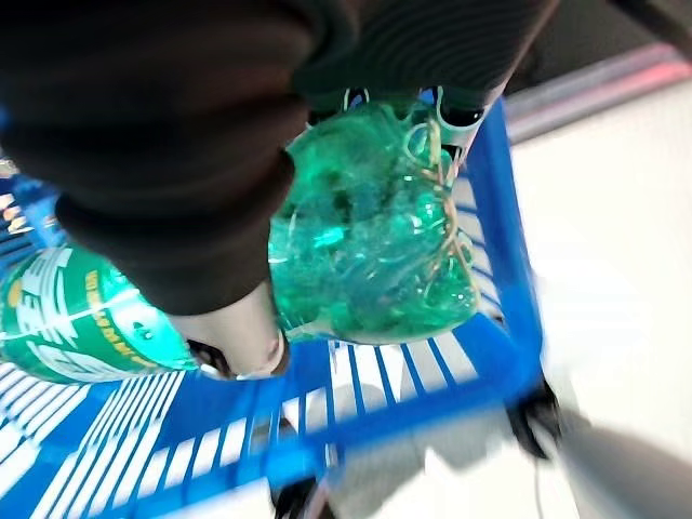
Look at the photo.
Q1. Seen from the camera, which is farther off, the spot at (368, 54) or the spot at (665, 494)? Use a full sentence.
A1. Between the spot at (368, 54) and the spot at (665, 494), the more distant from the lens is the spot at (665, 494).

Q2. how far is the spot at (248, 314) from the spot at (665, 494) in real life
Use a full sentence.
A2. The spot at (665, 494) and the spot at (248, 314) are 29.2 centimetres apart.

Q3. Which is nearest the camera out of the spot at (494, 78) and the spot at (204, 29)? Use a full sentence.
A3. Checking the spot at (494, 78) against the spot at (204, 29), the one with less depth is the spot at (204, 29).

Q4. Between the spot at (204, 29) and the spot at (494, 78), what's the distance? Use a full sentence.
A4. The actual distance between the spot at (204, 29) and the spot at (494, 78) is close to 7.7 centimetres.

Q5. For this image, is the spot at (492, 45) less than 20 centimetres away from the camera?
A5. Yes.

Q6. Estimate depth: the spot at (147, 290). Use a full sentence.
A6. In this image, the depth of the spot at (147, 290) is roughly 6.9 centimetres.

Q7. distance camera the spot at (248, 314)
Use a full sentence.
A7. The camera is separated from the spot at (248, 314) by 8.3 centimetres.

